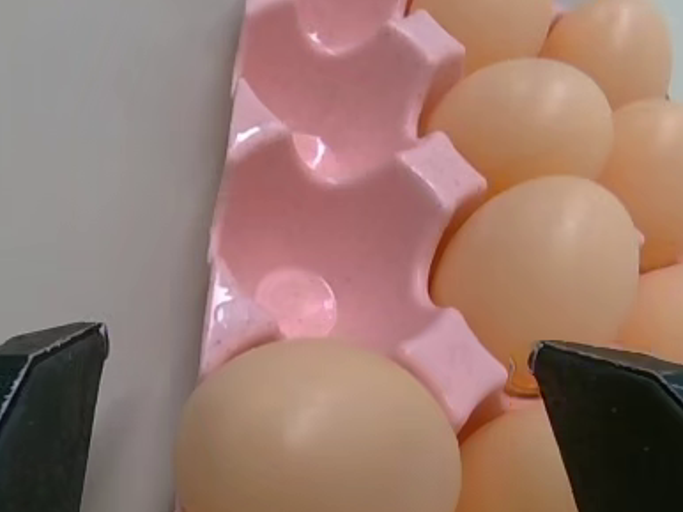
Tell me how far into the scene the egg at [321, 465] sits, measured from the camera. Roughly 9.5 cm
Tell me how far into the scene the spot at [515, 156] sits, measured from the camera. Roughly 15.8 cm
Tell me how far into the scene the spot at [64, 457] sits, measured from the camera. Roughly 8.1 cm
Tell me how far into the scene the spot at [165, 403] sits, measured from the camera. Roughly 13.6 cm
